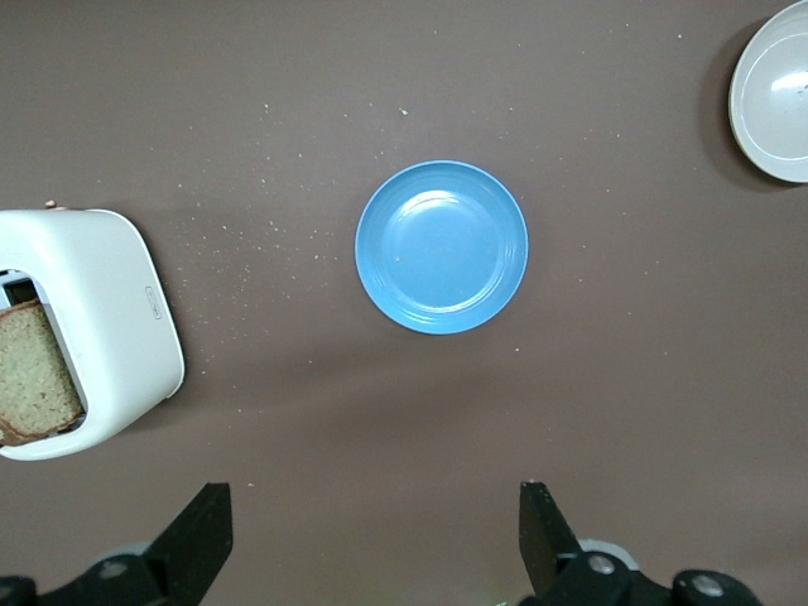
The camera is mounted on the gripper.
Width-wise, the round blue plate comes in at 19.9 cm.
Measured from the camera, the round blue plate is 57.4 cm away.
